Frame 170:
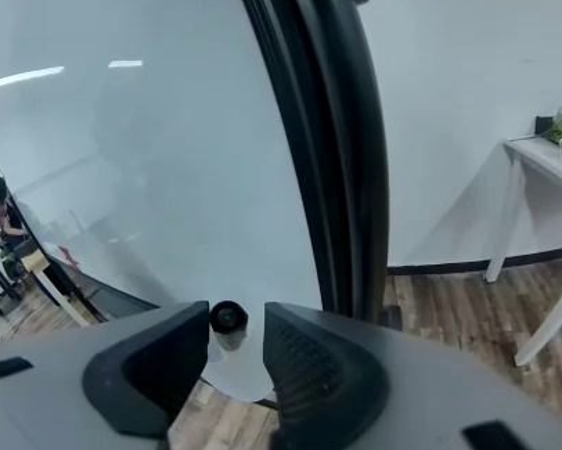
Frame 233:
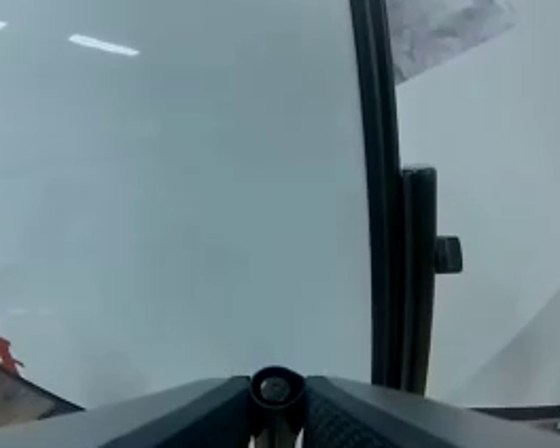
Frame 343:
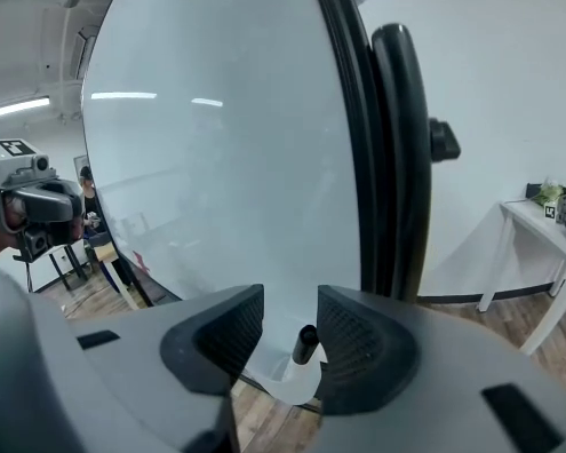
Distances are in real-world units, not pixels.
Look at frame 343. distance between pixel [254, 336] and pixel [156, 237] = 32.1 centimetres
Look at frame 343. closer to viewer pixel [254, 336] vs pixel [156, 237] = pixel [254, 336]
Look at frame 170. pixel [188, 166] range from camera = 12.5 centimetres
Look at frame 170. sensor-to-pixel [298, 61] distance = 7.3 centimetres
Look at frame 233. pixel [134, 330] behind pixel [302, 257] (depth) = 7.9 centimetres
